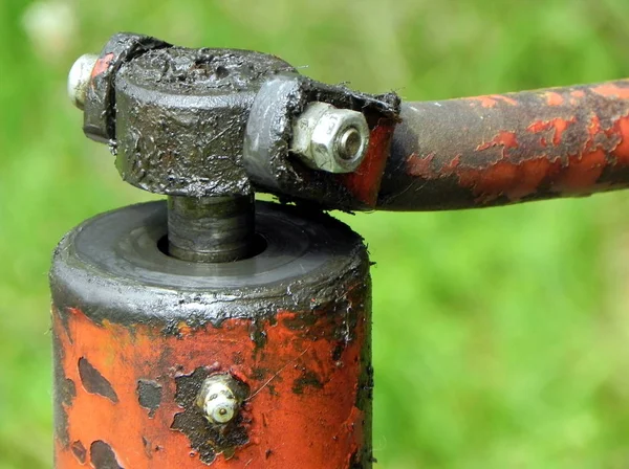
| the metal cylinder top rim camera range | 32.5 centimetres |
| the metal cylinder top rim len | 5.9 centimetres |
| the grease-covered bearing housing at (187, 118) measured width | 3.3 centimetres |
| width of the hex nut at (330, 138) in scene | 1.2 centimetres |
